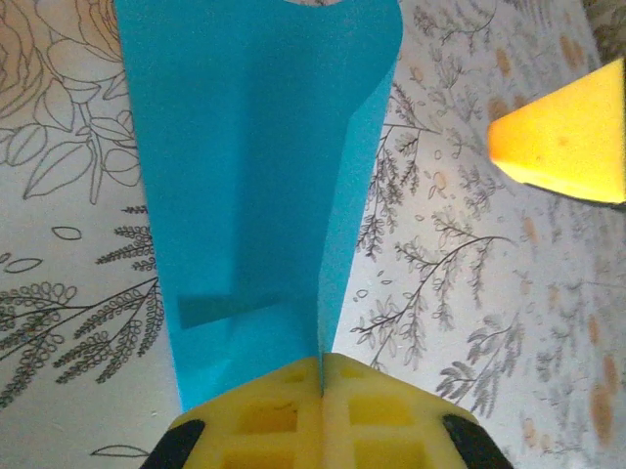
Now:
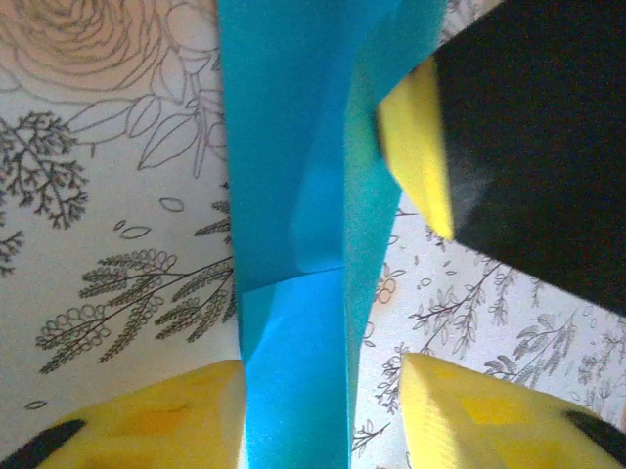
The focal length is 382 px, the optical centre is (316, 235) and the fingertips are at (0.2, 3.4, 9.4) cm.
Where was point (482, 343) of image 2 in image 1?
[434, 351]
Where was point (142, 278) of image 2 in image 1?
[34, 316]
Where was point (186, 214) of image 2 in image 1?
[84, 242]
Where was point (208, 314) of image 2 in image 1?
[120, 348]
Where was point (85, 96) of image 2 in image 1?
out of view
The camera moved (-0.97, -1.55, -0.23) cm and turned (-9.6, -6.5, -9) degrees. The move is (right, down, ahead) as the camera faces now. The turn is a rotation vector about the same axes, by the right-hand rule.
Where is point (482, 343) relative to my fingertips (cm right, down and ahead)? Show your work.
In image 1: (434, 351)
Lens distortion: small
With the camera's turn undone = (434, 351) rotated by (9.6, 6.5, 9) degrees = (462, 307)
Parallax in y = 307 - 343 = -36 px
Pixels from centre = 307 - 235 = 72 px
Depth = (focal length * move down - pixels from centre * move ahead) / parallax = (382 * (-1.55) - 72 * (-0.23)) / (-36) = (-592.1 - (-16.56)) / (-36) = -575.54 / (-36) = 16.0 cm
Right of the camera = (x - centre x) * depth / focal length = (482 - 316) * 16.0 / 382 = 7.0 cm
Down from the camera = (y - centre y) * depth / focal length = (343 - 235) * 16.0 / 382 = 4.5 cm
Offset = (right, down, depth) - fingertips = (7.0, 4.5, 16.0) - (0.2, 3.4, 9.4) = (6.8, 1.1, 6.6) cm
Between the fingers? no
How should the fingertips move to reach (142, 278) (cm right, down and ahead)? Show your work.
In image 1: (34, 316)
Lens distortion: small
With the camera's turn undone = (34, 316) rotated by (9.6, 6.5, 9) degrees = (95, 210)
Parallax in y = 210 - 278 = -68 px
Pixels from centre = 210 - 235 = -25 px
Depth = (focal length * move down - pixels from centre * move ahead) / parallax = (382 * (-1.55) - (-25) * (-0.23)) / (-68) = (-592.1 - 5.75) / (-68) = -597.85 / (-68) = 8.8 cm
Right of the camera = (x - centre x) * depth / focal length = (142 - 316) * 8.8 / 382 = -4.0 cm
Down from the camera = (y - centre y) * depth / focal length = (278 - 235) * 8.8 / 382 = 1.0 cm
Offset = (right, down, depth) - fingertips = (-4.0, 1.0, 8.8) - (0.2, 3.4, 9.4) = (-4.2, -2.4, -0.6) cm
Between the fingers? no
